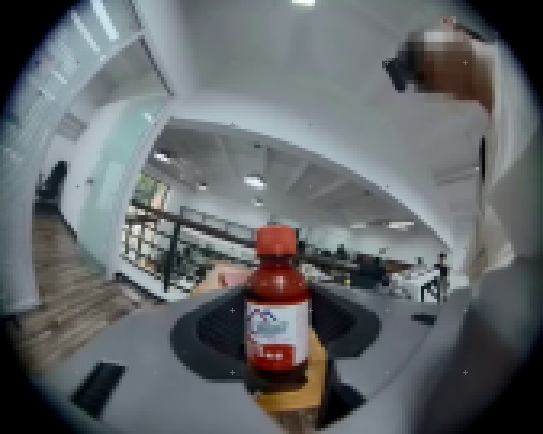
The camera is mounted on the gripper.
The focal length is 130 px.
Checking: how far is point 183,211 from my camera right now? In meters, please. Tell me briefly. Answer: About 6.31 meters.
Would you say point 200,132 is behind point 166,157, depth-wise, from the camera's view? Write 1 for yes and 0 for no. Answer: 1
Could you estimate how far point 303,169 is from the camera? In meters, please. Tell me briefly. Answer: 4.25 meters, roughly.
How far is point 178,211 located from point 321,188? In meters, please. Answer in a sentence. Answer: It's about 7.43 meters.
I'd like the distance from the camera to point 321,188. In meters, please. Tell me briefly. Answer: Approximately 5.18 meters.
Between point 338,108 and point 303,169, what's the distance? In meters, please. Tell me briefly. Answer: Somewhere around 2.79 meters.
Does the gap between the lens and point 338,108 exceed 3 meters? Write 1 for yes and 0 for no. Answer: 0
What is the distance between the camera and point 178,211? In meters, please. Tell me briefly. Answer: Roughly 6.16 meters from the viewpoint.
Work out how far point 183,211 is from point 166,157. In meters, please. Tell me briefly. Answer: 4.26 meters
